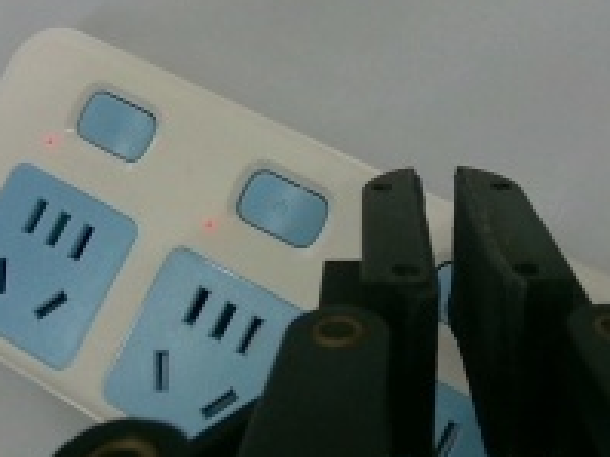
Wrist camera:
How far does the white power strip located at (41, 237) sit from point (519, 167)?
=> 10.9 centimetres
